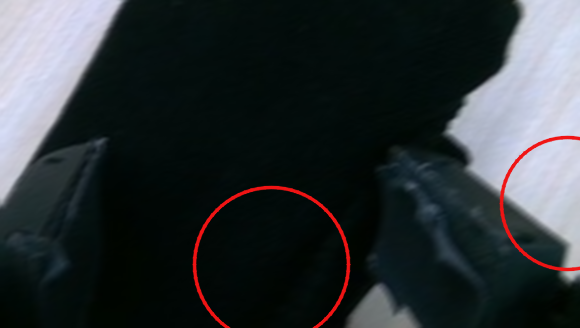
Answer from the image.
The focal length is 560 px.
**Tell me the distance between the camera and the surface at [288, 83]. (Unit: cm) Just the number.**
10.4

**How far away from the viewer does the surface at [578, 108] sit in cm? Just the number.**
14.3

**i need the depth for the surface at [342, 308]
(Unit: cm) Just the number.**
10.8

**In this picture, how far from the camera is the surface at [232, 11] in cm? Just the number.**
10.6

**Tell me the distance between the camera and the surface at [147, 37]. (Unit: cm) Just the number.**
11.1

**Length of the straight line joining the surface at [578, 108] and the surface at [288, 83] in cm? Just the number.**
7.7

